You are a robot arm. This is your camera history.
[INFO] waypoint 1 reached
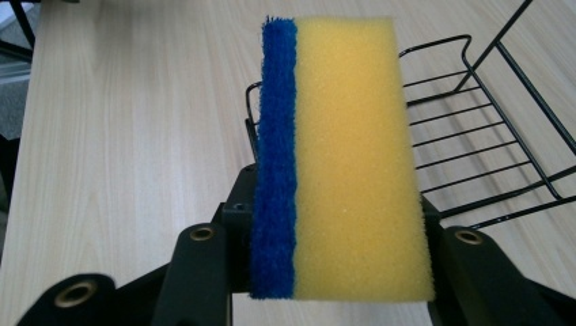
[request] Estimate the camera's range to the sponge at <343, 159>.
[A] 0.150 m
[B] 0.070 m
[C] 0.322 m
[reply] [B] 0.070 m
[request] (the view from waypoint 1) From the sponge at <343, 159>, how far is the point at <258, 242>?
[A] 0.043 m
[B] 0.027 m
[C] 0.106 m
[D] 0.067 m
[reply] [B] 0.027 m
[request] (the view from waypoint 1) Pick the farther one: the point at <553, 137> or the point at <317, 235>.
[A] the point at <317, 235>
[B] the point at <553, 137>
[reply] [B] the point at <553, 137>
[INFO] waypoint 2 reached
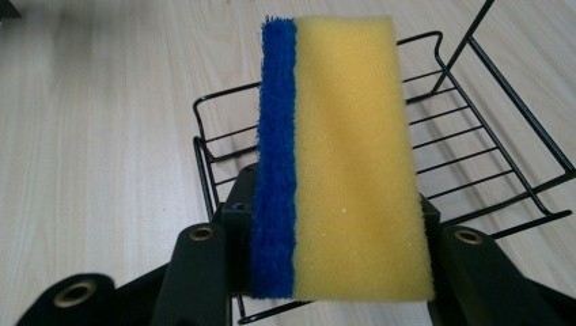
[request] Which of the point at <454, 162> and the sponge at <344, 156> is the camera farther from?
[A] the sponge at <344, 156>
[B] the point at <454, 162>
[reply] [B] the point at <454, 162>
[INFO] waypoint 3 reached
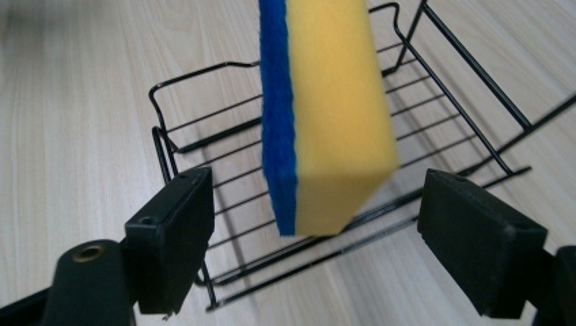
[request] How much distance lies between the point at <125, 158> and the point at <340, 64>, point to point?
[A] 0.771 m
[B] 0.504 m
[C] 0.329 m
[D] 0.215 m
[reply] [D] 0.215 m
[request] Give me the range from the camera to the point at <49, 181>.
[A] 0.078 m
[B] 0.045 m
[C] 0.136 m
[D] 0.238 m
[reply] [D] 0.238 m
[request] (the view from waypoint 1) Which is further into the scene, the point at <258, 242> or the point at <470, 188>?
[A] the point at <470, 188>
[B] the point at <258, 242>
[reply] [A] the point at <470, 188>
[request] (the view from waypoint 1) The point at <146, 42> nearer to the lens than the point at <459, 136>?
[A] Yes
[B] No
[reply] [B] No
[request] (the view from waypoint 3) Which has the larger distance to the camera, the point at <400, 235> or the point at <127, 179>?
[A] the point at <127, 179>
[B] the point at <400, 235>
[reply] [A] the point at <127, 179>
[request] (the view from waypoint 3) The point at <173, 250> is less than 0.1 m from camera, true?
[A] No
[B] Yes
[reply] [B] Yes
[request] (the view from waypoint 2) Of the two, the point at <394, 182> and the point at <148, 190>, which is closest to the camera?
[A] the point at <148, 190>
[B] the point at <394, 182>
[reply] [B] the point at <394, 182>
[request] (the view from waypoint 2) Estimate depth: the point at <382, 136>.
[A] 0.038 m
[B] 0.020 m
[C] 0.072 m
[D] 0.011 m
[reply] [C] 0.072 m
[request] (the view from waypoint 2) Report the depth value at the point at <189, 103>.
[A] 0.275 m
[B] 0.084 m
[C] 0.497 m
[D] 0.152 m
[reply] [A] 0.275 m
